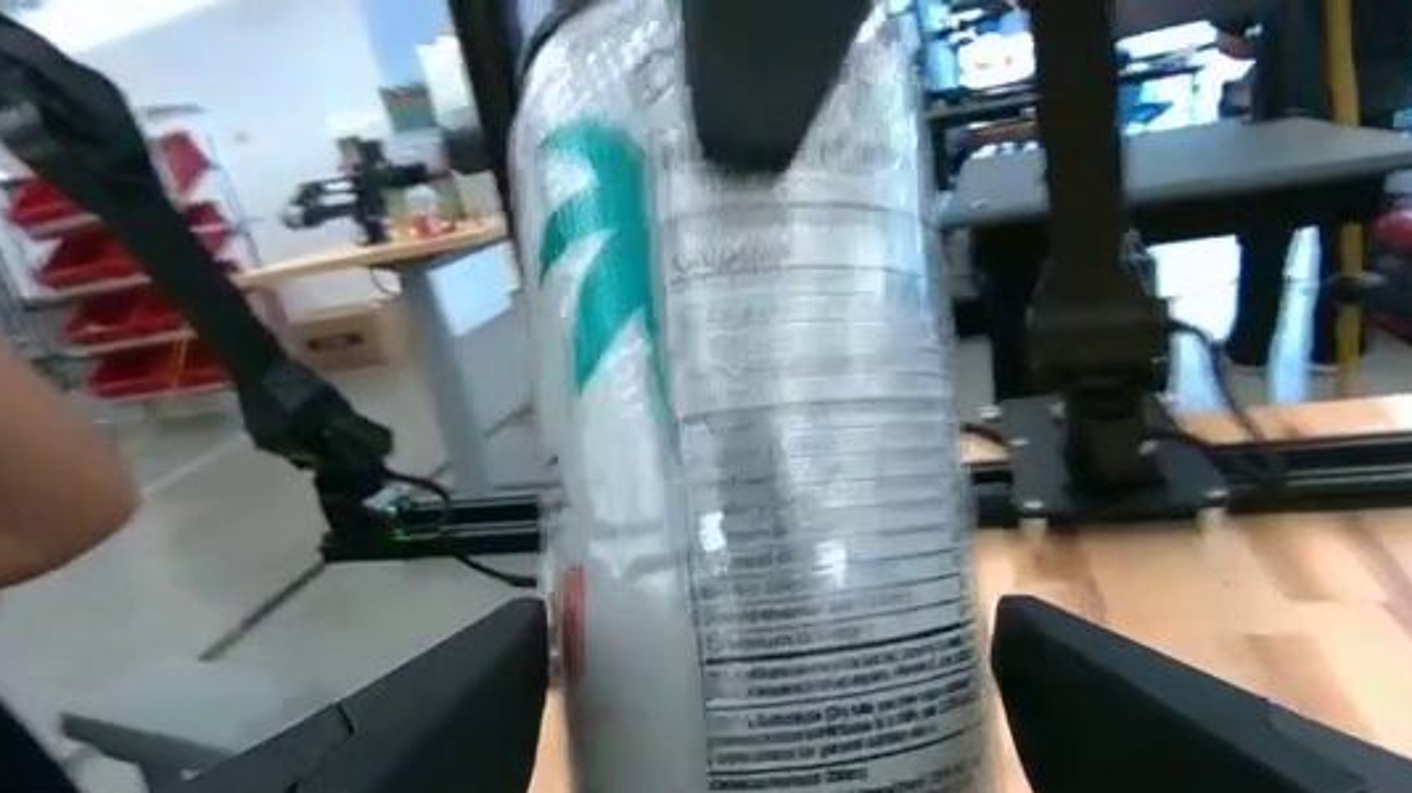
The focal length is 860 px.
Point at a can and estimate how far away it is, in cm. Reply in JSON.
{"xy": [760, 448], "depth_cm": 9.4}
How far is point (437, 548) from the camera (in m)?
0.732
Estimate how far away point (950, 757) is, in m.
0.096
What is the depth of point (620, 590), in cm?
9.8
